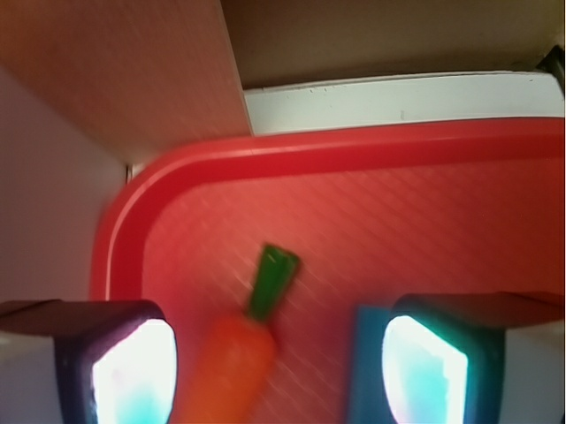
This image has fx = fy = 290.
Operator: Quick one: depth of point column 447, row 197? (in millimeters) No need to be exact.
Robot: 143
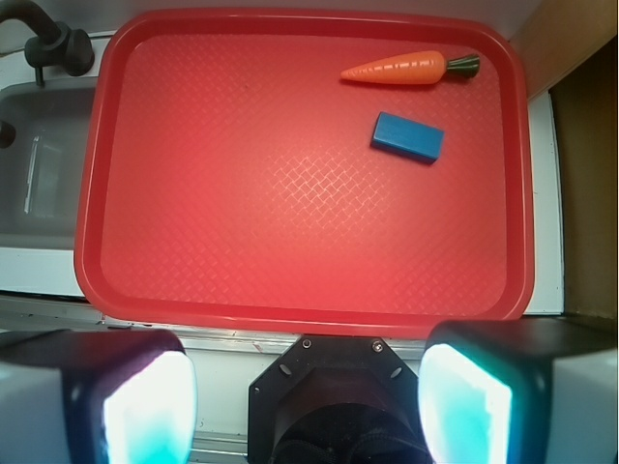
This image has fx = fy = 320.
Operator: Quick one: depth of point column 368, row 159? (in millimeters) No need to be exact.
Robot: 293
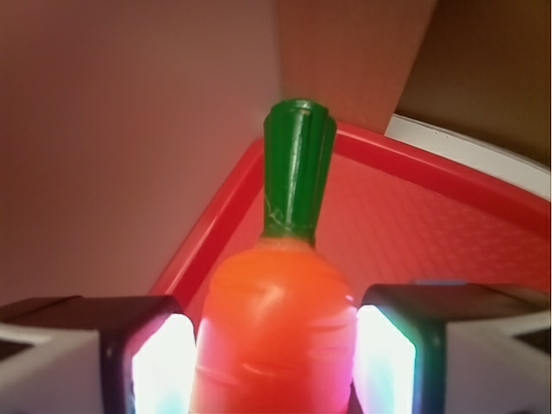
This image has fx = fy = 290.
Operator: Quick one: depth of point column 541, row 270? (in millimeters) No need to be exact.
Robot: 165
